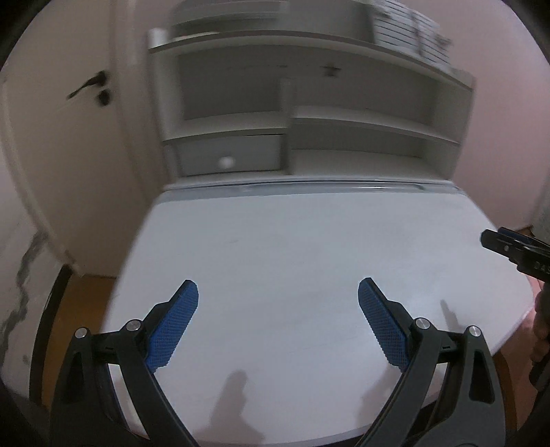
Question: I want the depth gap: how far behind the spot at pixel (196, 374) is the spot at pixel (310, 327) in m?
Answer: 0.044

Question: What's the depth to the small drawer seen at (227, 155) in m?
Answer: 0.399

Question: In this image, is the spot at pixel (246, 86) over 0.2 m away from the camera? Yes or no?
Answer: yes

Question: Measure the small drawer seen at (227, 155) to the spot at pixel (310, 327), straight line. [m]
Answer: 0.342

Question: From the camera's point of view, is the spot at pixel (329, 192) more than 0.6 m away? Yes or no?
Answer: no

